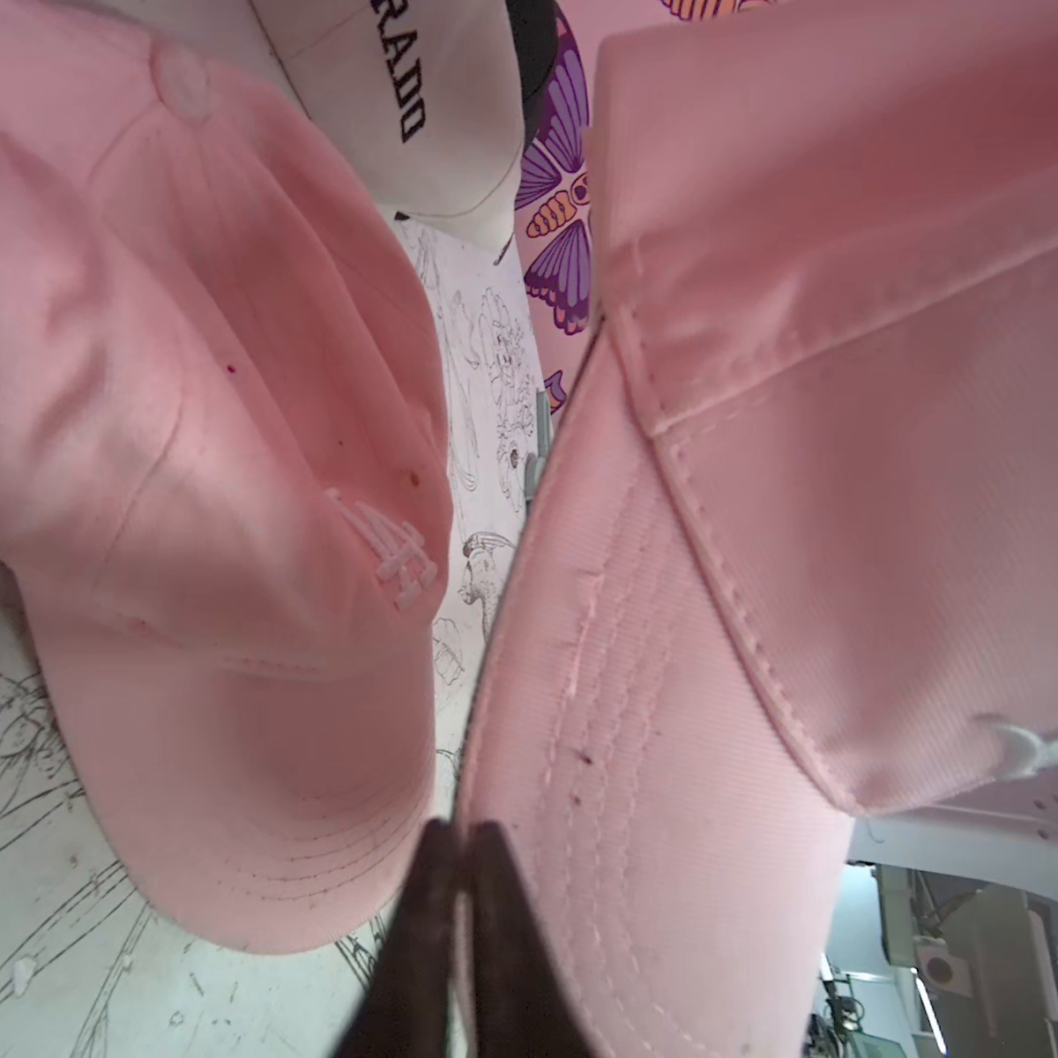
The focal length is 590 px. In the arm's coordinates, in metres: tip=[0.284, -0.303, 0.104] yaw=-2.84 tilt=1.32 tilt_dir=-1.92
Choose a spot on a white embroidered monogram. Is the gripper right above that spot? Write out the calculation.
White embroidered monogram: pixel (398, 545)
Going straight down, the gripper lands at: (468, 853)
Error right in the image ≈ 0.042 m (measured parallel to the ground, though from here the point appears left of the landing spot)
Error up in the image ≈ 0.070 m
Image right, in the arm's axes = (cos(yaw), sin(yaw)) = (cos(-2.84), sin(-2.84)) = (-0.955, -0.297)
Image up, in the arm's axes = (-sin(yaw), cos(yaw)) = (0.297, -0.955)
Move = error right · image right + error up · image up = 0.042 · (-0.955, -0.297) + 0.070 · (0.297, -0.955) = (-0.019, -0.079) m
Target = tip + move = (0.284, -0.303) + (-0.019, -0.079) = (0.265, -0.382) m
Distance to move = √((-0.019)² + (-0.079)²) = 0.081 m
Lined up (within 0.02 m)? 0.081 ≥ 0.02, so no
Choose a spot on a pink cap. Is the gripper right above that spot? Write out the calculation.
Pink cap: pixel (33, 288)
Going straight down, the gripper lands at: (468, 853)
Error right in the image ≈ -0.063 m
Error up in the image ≈ 0.070 m
Image right, in the arm's axes = (cos(yaw), sin(yaw)) = (cos(-2.84), sin(-2.84)) = (-0.955, -0.297)
Image up, in the arm's axes = (-sin(yaw), cos(yaw)) = (0.297, -0.955)
Move = error right · image right + error up · image up = -0.063 · (-0.955, -0.297) + 0.070 · (0.297, -0.955) = (0.081, -0.048) m
Target = tip + move = (0.284, -0.303) + (0.081, -0.048) = (0.365, -0.351) m
Distance to move = √(0.081² + (-0.048)²) = 0.094 m
Lined up (within 0.02 m)? 0.094 ≥ 0.02, so no
